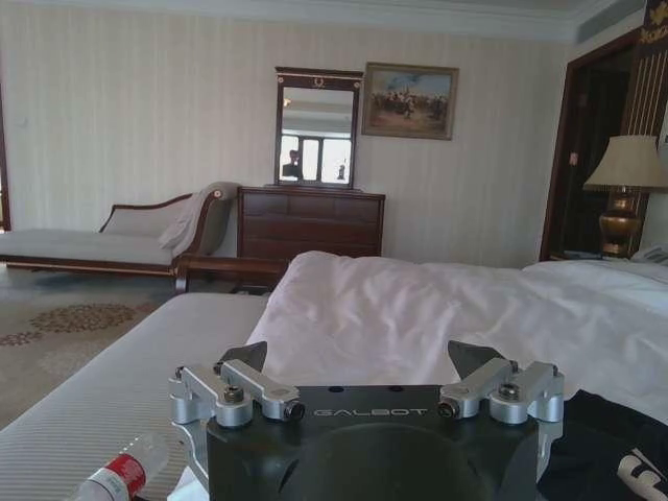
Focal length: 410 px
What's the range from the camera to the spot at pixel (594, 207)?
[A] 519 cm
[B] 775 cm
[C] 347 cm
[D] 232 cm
[C] 347 cm

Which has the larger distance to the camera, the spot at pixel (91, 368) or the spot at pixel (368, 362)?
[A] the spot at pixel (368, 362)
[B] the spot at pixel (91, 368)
[B] the spot at pixel (91, 368)

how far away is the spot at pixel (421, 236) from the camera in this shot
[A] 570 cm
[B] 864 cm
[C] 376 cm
[C] 376 cm

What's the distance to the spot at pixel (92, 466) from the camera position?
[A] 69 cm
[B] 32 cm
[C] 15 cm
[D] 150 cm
[A] 69 cm

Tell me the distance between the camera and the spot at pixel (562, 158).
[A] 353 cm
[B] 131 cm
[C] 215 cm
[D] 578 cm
[A] 353 cm

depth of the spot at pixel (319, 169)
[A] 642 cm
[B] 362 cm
[B] 362 cm

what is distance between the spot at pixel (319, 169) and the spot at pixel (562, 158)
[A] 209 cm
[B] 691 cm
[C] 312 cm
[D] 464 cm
[A] 209 cm

